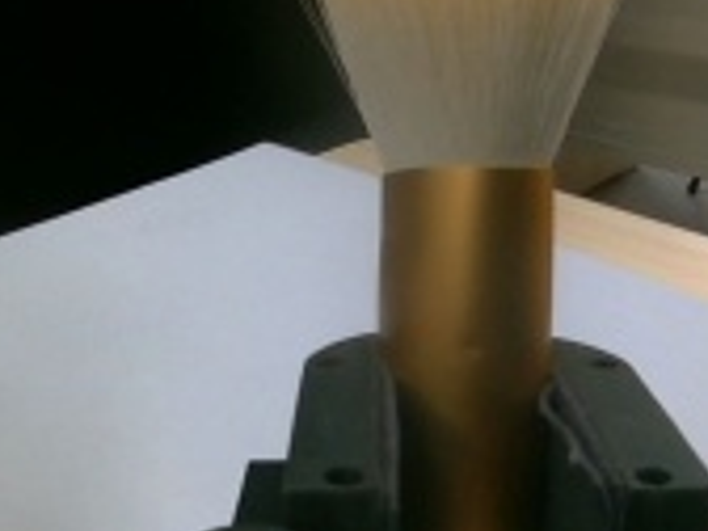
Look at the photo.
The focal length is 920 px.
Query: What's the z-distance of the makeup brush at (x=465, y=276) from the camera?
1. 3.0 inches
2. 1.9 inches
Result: 1
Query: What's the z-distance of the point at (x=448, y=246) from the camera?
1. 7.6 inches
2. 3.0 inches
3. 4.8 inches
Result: 2
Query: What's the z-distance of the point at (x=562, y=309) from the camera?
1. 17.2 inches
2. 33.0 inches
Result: 1
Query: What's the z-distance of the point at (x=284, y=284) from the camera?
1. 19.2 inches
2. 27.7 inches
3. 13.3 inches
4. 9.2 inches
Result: 1
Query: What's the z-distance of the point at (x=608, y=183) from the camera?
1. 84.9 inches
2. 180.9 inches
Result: 1
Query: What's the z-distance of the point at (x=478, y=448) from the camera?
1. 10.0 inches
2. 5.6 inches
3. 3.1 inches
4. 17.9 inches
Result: 3
